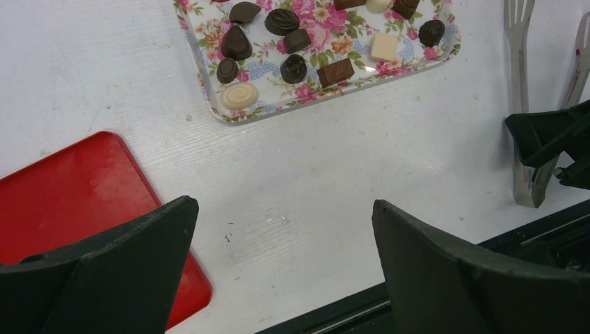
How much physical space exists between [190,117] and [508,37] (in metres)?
0.399

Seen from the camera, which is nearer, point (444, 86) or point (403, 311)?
point (403, 311)

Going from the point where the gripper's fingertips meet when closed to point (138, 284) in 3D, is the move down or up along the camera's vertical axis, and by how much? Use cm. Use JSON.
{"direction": "down", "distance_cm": 1.9}

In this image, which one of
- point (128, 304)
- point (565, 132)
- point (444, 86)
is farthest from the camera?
point (444, 86)

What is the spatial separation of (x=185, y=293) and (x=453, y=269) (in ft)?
0.968

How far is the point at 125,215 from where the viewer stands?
0.968ft

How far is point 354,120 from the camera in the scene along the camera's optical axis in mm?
340

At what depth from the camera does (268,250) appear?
0.325 meters

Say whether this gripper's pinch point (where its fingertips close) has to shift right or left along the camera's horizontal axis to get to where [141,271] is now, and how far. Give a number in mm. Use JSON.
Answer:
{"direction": "left", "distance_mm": 44}

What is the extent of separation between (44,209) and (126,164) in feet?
0.276

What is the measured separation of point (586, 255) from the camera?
0.398 meters

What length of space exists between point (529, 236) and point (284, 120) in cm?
35.1

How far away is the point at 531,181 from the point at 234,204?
36.6cm

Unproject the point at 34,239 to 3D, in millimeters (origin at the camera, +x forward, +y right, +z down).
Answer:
(281, -244, 65)

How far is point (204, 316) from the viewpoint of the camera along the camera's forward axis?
1.028 ft

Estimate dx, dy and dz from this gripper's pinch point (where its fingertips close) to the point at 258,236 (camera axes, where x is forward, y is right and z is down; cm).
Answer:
(17.3, -3.2, 5.3)

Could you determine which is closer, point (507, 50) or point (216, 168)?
point (216, 168)

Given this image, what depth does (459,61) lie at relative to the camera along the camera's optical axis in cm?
36.3

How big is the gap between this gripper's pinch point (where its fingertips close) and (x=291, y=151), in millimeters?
182

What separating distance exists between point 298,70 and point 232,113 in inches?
3.20

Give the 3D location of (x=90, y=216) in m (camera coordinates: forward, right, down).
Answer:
(0.289, -0.197, 0.044)

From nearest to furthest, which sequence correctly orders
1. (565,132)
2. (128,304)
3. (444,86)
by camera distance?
(128,304) → (565,132) → (444,86)

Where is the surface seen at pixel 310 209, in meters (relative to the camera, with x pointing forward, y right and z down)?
(0.332, 0.019, 0.043)

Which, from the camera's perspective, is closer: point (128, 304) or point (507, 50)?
point (128, 304)

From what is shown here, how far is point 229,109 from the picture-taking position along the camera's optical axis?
0.309 metres

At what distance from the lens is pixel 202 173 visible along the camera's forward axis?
1.018 ft

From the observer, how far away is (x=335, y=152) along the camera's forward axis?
0.336 meters
